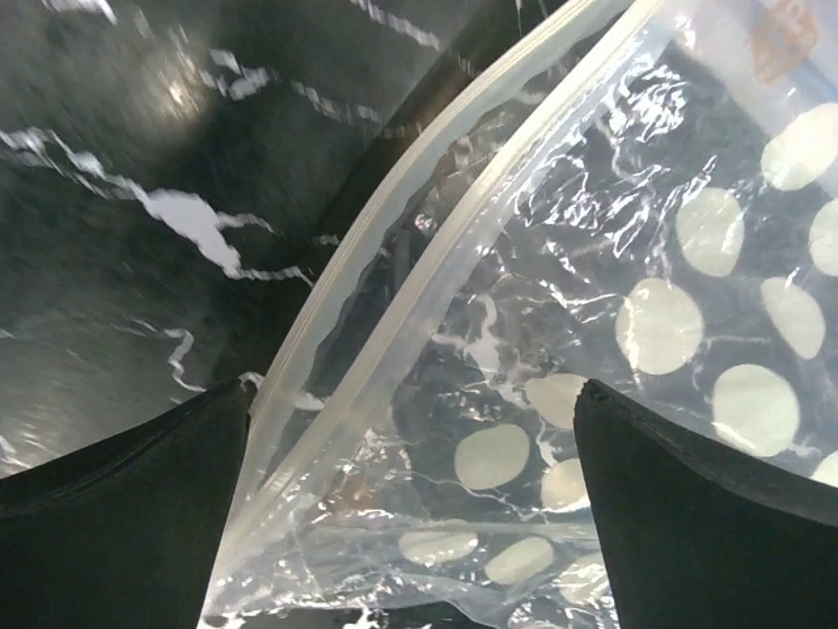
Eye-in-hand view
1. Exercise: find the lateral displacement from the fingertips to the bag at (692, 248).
right by 9.5 cm
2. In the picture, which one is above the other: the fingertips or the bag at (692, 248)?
the bag at (692, 248)
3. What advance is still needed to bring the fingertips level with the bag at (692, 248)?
5.8 cm
